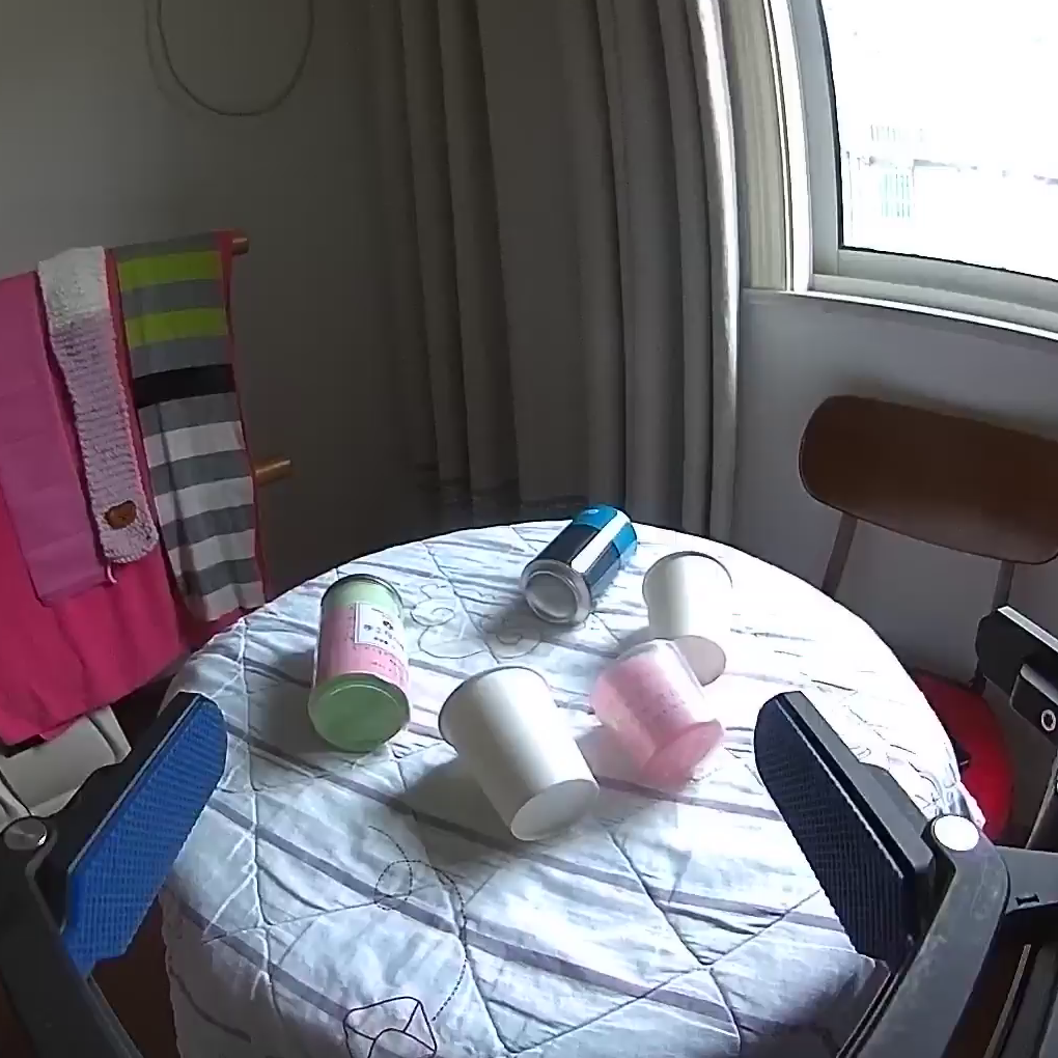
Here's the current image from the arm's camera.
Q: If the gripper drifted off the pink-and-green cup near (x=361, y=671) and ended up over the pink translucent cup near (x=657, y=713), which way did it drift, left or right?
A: right
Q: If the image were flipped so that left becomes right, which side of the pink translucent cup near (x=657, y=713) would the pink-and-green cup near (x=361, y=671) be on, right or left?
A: right
